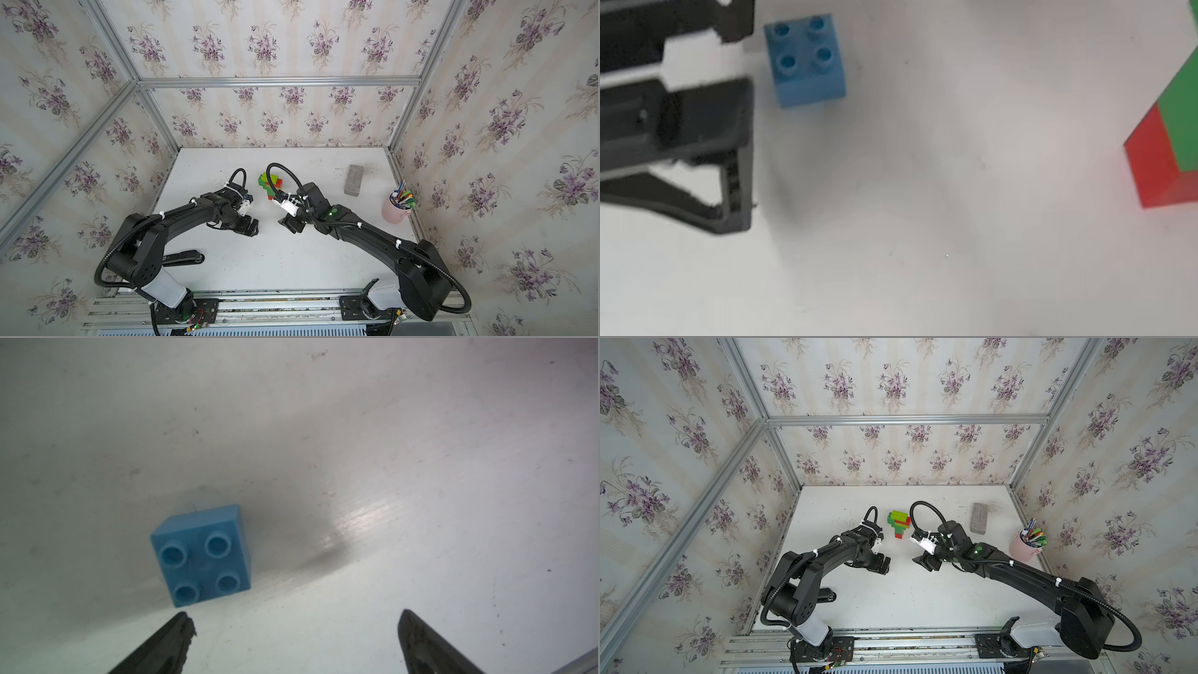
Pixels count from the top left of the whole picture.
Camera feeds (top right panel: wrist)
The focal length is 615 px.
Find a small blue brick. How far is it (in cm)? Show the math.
Pixel: (805, 58)
Opposite edges: (769, 67), (840, 56)
Apparent span = √((840 − 769)² + (67 − 56)²) = 72 px
Real span ≈ 3.2 cm
Distance from the camera = focal length × real span ÷ apparent span = 615 × 3.2 ÷ 72 = 27.3 cm
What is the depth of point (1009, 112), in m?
0.29
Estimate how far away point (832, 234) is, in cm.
26.7
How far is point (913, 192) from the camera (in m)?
0.28
